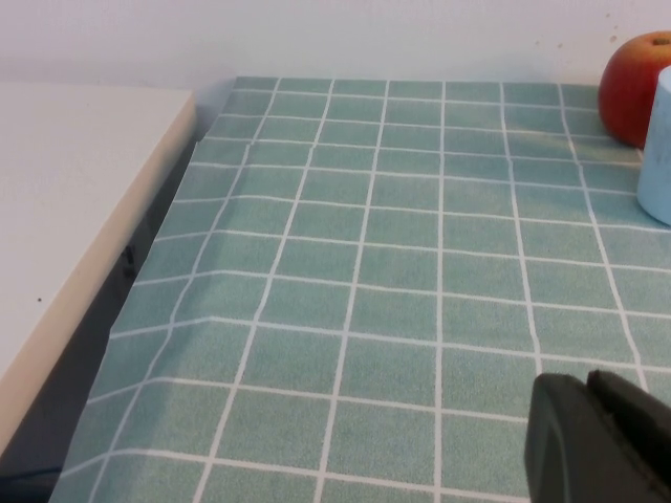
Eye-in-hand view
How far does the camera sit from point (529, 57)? 533 millimeters
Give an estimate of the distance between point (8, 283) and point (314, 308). 165 millimeters
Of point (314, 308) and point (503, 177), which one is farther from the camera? point (503, 177)
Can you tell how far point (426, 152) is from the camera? 462 millimeters
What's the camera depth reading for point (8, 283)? 345 millimeters
